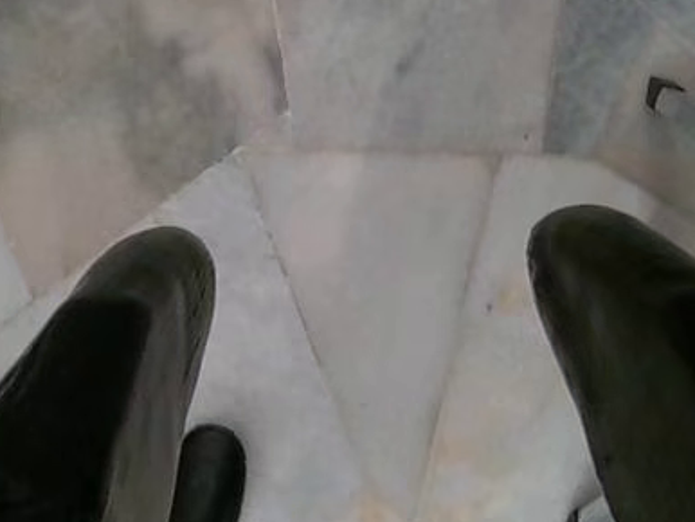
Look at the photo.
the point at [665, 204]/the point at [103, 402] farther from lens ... the point at [665, 204]
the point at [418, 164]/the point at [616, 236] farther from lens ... the point at [418, 164]
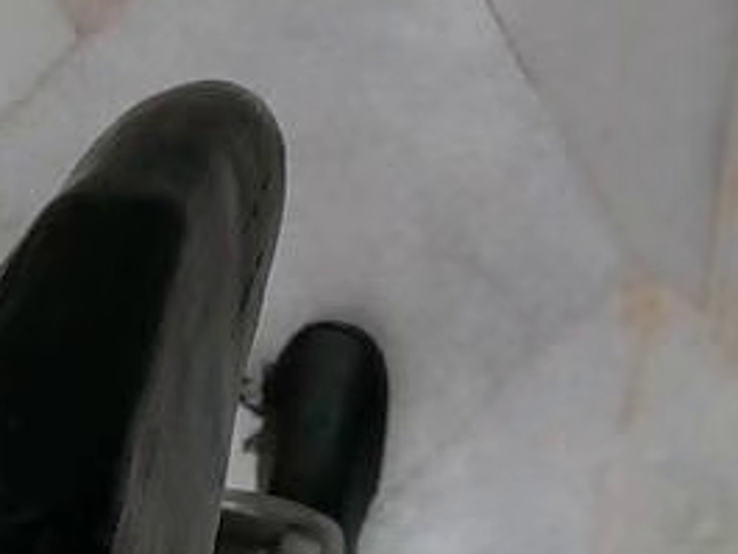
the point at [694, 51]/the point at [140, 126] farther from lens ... the point at [694, 51]
